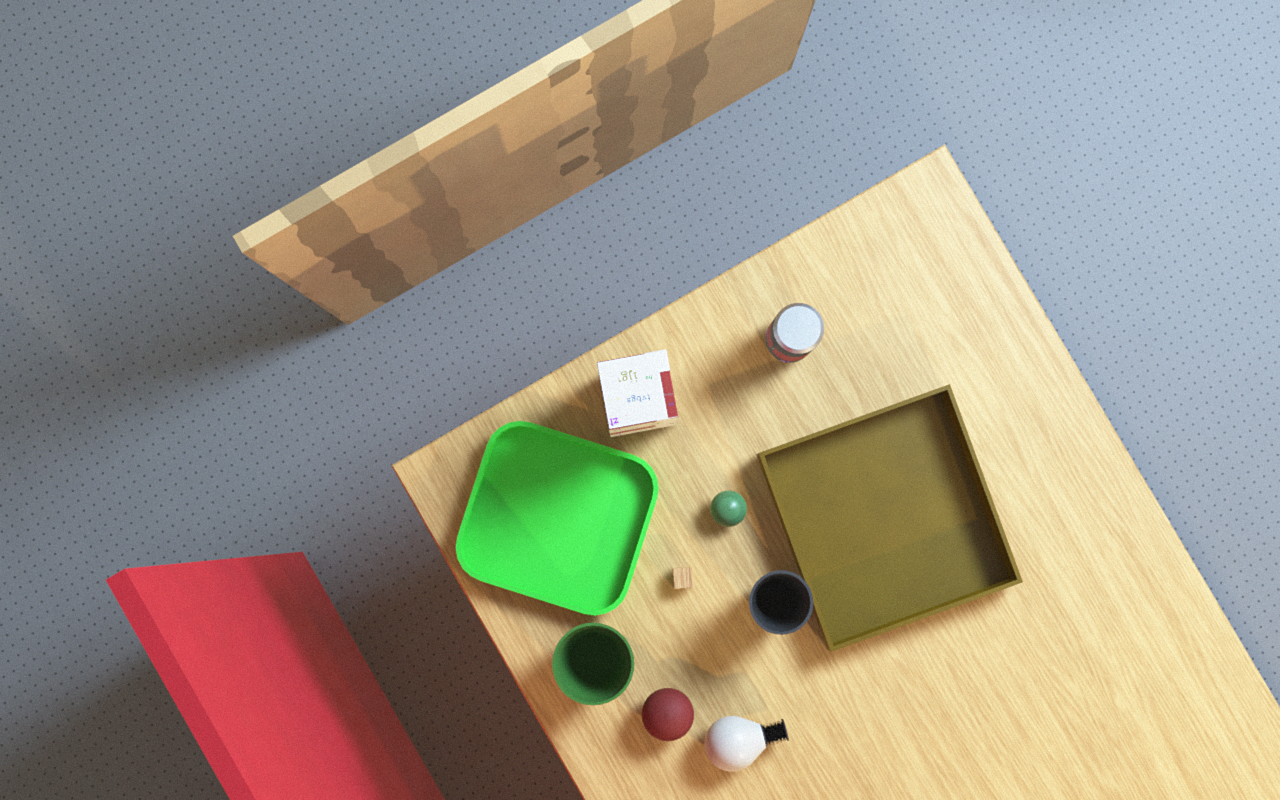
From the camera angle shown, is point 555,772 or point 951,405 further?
point 555,772

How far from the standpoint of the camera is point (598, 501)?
230.3cm

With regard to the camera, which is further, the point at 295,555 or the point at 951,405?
the point at 295,555

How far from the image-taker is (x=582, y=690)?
2237mm

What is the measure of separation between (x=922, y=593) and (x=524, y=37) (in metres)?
1.113

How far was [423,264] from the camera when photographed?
2.842 meters

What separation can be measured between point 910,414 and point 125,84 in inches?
51.81

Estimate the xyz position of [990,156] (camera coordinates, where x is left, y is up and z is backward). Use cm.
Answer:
(-49.7, 34.5, -299.1)

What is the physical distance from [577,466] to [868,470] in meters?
0.318

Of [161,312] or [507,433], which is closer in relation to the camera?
[507,433]

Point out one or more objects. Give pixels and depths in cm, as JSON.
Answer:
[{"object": "block", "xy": [682, 577], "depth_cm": 227.7}, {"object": "tray", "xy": [557, 518], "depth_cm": 230.1}]

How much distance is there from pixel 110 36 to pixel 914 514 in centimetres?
141.2

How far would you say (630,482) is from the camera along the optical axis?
2.304 metres

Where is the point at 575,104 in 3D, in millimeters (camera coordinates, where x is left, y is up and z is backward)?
(73, 334, -2389)

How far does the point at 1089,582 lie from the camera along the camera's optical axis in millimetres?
2303

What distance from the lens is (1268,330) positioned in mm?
2979

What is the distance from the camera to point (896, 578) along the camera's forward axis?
2.299 m

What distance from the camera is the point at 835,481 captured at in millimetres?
2305
